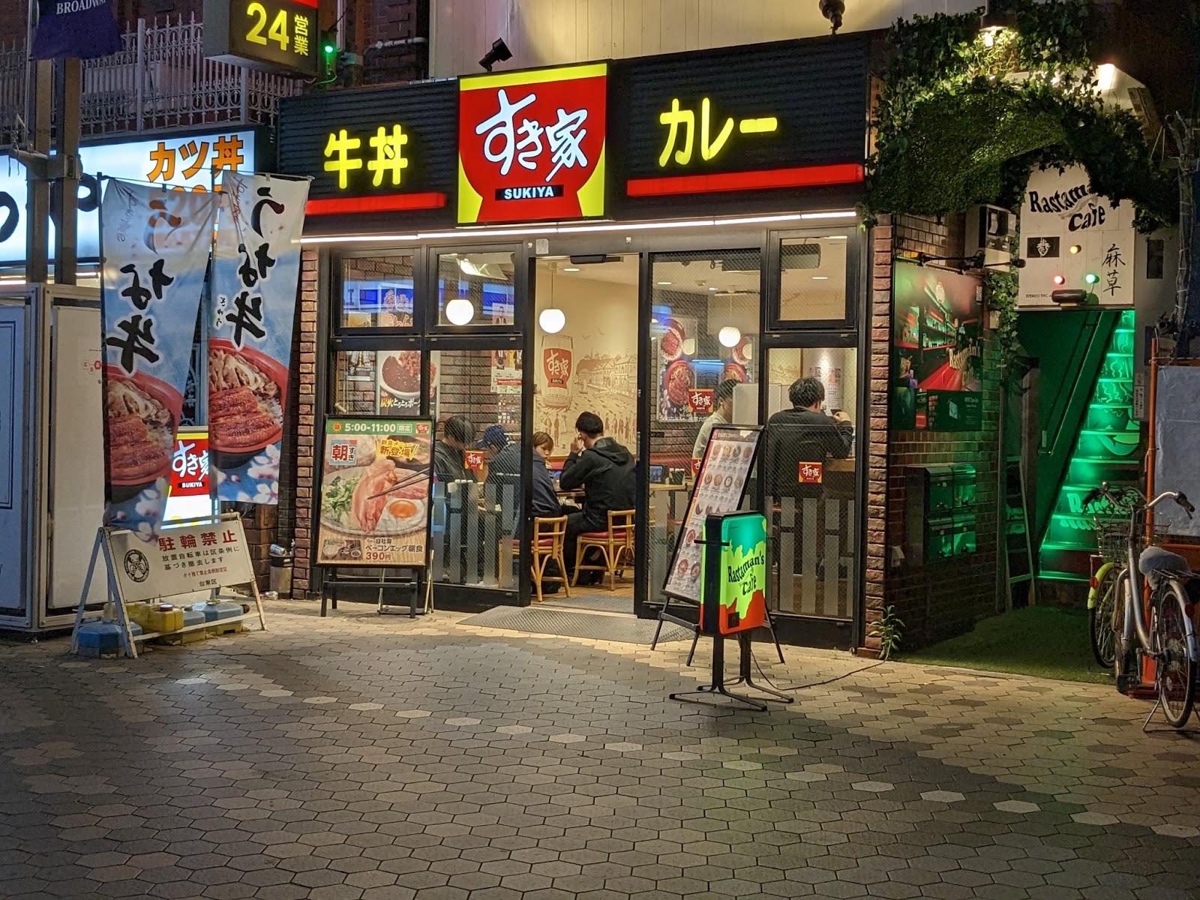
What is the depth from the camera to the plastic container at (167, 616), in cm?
1028.1
